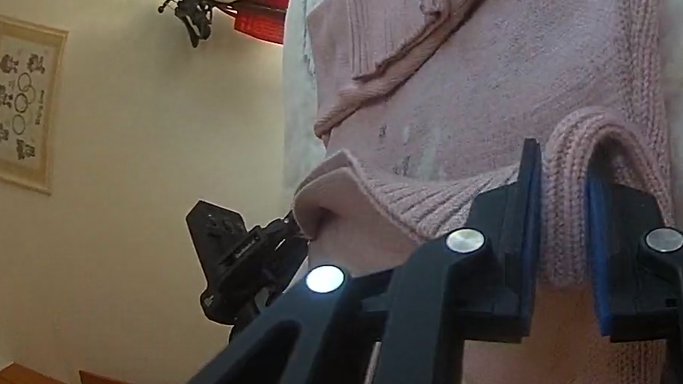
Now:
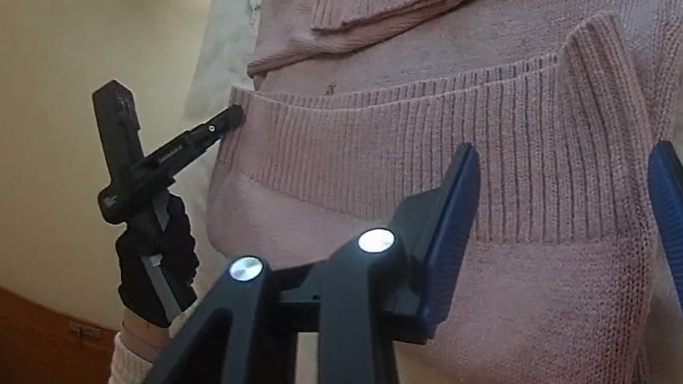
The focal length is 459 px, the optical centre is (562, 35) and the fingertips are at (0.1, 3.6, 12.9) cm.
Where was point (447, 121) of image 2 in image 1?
[465, 141]
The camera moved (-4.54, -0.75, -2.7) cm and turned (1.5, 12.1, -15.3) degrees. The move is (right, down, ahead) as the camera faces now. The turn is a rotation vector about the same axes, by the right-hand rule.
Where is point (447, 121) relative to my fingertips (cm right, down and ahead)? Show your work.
Same point in image 1: (465, 141)
Lens distortion: small
Corrected for the turn = (465, 141) rotated by (-1.5, -12.1, 15.3) degrees = (328, 117)
Shift in x = 328 − 447 = -119 px
Pixels from centre = 328 − 562 = -234 px
Depth = (focal length × move right − pixels from centre × move ahead) ÷ shift = (459 × (-4.54) − (-234) × (-2.7)) ÷ (-119) = (-2083.86 − 631.8) ÷ (-119) = -2715.66 ÷ (-119) = 22.8 cm
Right of the camera ≈ -5.9 cm
Down from the camera ≈ 4.4 cm
From the fingertips = (right, down, depth) − fingertips = (-5.9, 4.4, 22.8) − (0.1, 3.6, 12.9) = (-6.0, 0.8, 9.9) cm
Would the fingertips close on that exact spot? no
